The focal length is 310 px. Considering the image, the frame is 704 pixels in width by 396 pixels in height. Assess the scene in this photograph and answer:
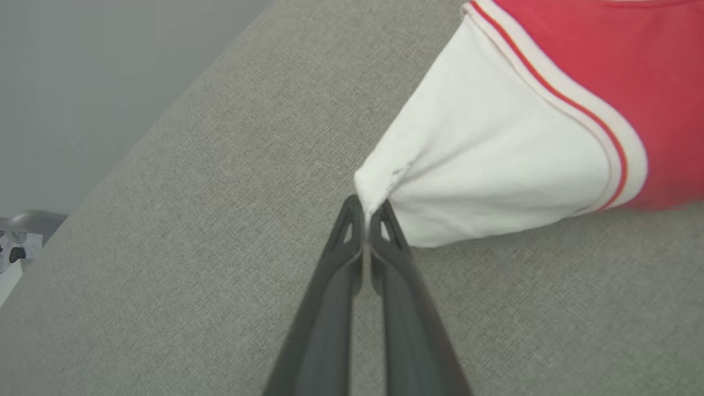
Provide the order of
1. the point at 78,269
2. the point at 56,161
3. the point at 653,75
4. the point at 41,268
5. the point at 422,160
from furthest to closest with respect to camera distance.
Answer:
1. the point at 56,161
2. the point at 41,268
3. the point at 78,269
4. the point at 653,75
5. the point at 422,160

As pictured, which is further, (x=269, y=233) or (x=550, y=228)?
(x=269, y=233)

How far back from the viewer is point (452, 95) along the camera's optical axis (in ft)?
0.405

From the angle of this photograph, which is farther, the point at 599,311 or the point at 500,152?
the point at 599,311

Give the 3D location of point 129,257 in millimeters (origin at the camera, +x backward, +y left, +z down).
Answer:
(-238, 175, 47)

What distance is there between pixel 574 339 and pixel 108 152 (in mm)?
630

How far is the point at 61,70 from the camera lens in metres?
0.359

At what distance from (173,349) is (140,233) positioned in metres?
0.093

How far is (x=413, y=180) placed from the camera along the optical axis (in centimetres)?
11.4

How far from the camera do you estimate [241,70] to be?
0.258 metres

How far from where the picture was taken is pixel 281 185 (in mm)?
217

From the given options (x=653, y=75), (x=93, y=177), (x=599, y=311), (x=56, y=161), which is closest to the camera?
(x=653, y=75)

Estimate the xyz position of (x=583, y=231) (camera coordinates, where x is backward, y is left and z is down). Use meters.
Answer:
(-0.172, -0.133, 0.020)

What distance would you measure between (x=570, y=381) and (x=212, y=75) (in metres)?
0.342

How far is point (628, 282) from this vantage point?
0.165 m

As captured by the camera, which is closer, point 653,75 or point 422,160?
point 422,160

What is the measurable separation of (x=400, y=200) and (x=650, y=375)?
0.176m

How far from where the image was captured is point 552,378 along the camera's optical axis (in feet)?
0.540

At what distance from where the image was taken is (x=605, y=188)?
0.126 metres

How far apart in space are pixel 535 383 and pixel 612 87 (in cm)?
15.7

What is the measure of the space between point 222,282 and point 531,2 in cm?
25.2

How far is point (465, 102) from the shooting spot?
0.124 m

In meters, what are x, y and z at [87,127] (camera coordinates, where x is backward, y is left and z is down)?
(-0.434, 0.391, -0.103)
